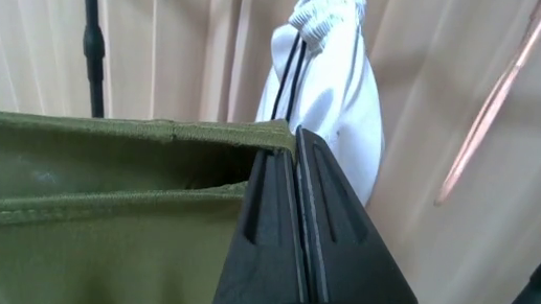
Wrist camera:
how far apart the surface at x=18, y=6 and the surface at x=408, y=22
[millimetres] 931
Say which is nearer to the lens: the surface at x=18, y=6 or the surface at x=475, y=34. surface at x=475, y=34
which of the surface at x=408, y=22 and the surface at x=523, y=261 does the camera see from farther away surface at x=523, y=261
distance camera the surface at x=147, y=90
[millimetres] 844
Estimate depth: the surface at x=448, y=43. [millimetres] 573
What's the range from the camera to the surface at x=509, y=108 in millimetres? 583
